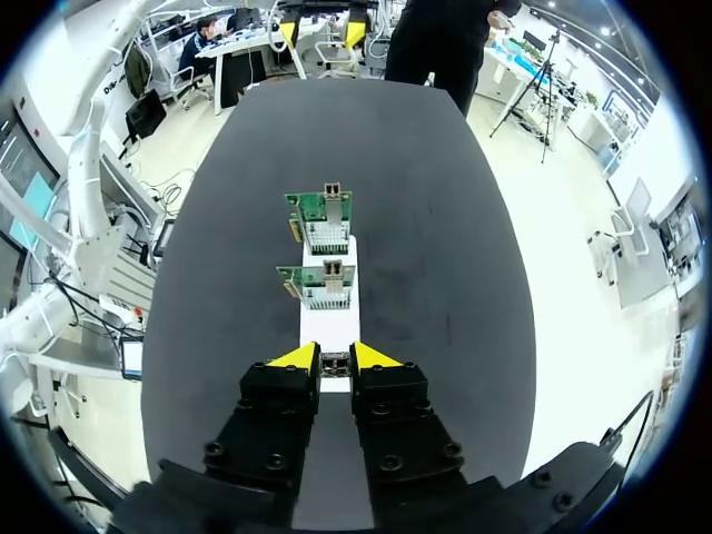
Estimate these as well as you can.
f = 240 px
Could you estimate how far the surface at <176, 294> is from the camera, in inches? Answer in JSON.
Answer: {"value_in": 12.9}
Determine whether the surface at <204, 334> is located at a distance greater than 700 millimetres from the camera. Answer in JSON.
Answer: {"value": false}
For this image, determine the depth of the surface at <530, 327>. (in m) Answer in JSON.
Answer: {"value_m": 0.293}
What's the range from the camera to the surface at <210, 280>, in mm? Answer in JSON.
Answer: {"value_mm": 340}
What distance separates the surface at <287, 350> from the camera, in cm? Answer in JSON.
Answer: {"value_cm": 29.8}
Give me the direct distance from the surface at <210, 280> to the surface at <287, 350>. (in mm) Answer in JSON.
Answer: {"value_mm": 171}
